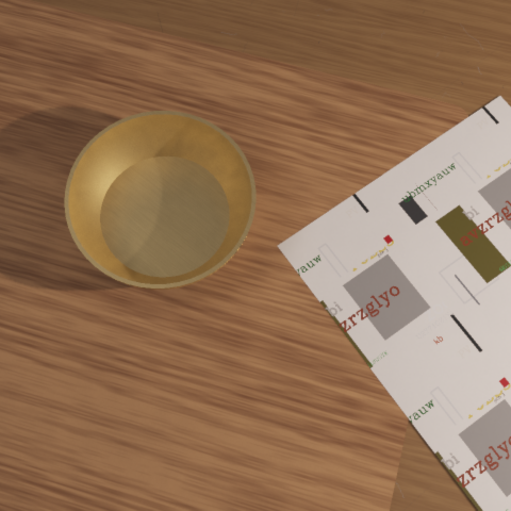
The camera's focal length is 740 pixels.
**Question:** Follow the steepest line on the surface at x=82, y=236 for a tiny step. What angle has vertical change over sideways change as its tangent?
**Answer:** roughly 72°

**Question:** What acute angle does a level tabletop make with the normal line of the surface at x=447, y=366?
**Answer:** roughly 90°

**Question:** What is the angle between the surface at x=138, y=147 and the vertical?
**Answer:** roughly 30°

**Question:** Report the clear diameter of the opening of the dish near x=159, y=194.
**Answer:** roughly 12.4cm

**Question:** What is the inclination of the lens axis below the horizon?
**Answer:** roughly 72°

